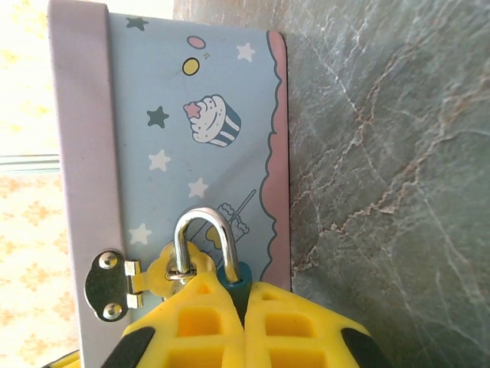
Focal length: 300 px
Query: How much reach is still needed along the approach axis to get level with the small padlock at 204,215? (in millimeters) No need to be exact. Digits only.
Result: 9
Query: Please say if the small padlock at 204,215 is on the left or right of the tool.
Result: left
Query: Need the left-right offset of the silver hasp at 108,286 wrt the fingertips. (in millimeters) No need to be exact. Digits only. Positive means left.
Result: 44
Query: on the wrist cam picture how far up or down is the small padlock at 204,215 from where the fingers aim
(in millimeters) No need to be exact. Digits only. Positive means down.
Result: -23
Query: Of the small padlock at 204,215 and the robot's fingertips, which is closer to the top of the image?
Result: the small padlock at 204,215
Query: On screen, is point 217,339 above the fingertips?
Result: no
